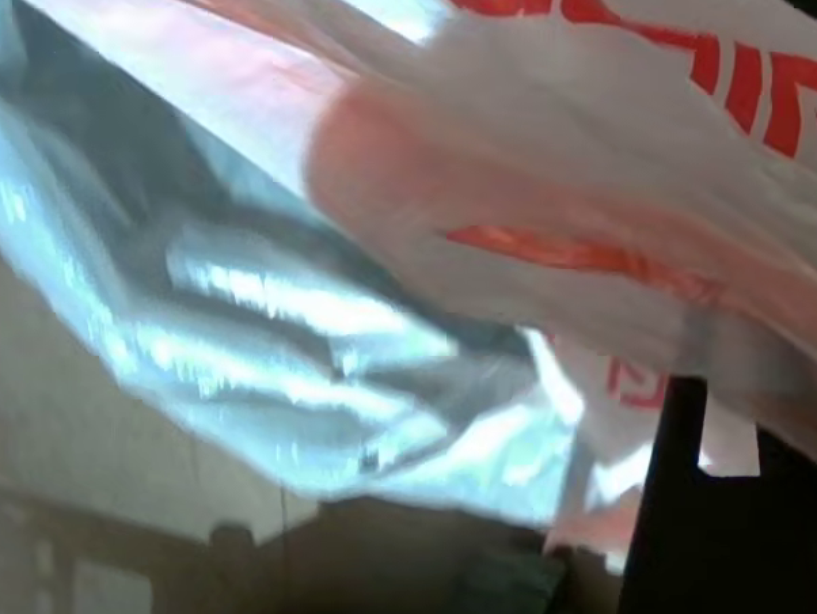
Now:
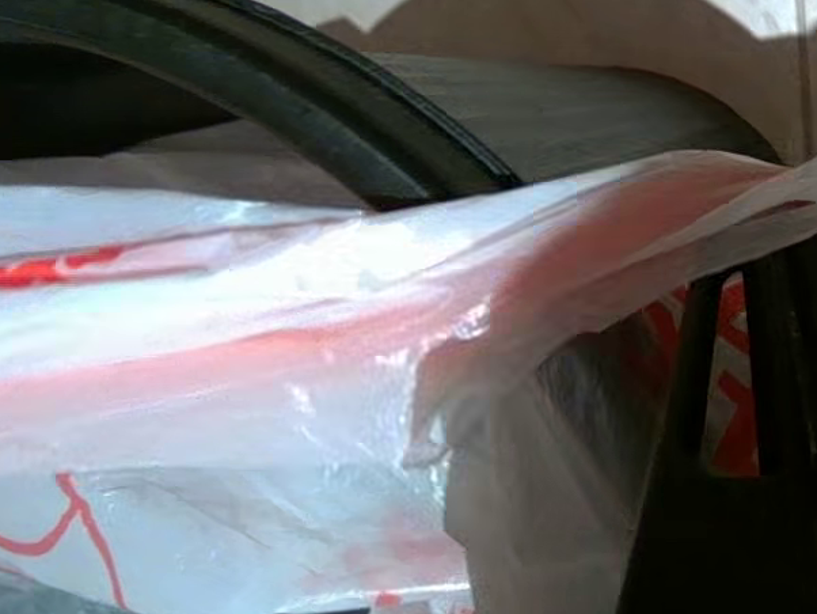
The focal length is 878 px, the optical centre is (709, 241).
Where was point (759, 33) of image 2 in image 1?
out of view
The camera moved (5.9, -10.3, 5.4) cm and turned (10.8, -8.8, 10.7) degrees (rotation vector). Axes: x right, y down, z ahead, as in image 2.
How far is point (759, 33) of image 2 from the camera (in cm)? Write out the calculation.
Same point in image 1: out of view, so can't triangulate
Estimated depth ≈ 35.7 cm
